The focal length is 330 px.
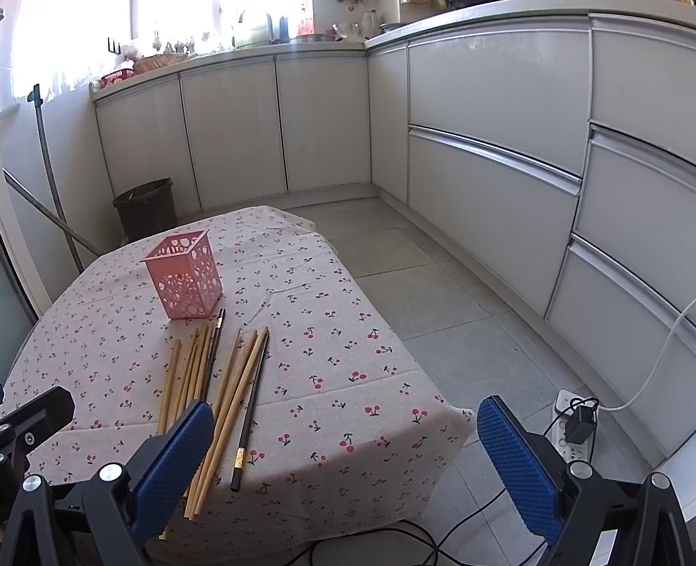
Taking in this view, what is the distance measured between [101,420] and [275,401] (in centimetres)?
21.4

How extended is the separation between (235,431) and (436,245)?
40.00 inches

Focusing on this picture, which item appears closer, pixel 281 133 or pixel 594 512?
pixel 594 512

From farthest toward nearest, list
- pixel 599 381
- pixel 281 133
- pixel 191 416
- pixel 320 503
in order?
1. pixel 281 133
2. pixel 599 381
3. pixel 320 503
4. pixel 191 416

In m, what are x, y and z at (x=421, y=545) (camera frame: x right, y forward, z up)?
(0.109, 0.355, -0.377)

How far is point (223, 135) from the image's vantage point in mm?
1234

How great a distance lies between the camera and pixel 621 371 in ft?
1.441

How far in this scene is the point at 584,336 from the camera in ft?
1.749

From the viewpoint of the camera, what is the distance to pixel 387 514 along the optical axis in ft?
1.163

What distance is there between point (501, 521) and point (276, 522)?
0.350m

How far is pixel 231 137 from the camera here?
1.249 metres

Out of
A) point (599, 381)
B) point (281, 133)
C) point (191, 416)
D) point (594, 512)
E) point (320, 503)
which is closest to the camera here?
point (594, 512)

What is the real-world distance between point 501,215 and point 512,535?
0.689 metres

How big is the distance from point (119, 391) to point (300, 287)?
0.289 meters

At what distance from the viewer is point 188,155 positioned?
4.019 ft

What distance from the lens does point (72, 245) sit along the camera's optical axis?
0.701m

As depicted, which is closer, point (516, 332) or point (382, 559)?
point (382, 559)

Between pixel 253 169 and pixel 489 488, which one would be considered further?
pixel 253 169

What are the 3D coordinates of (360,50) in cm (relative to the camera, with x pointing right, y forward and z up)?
(5.5, 119.6, 103.8)

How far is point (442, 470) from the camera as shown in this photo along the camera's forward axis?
0.334 metres

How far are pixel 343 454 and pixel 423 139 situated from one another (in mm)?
1010

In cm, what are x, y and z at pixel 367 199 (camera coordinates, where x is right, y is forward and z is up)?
(9.4, 158.9, 41.3)

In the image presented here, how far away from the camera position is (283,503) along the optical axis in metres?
0.255
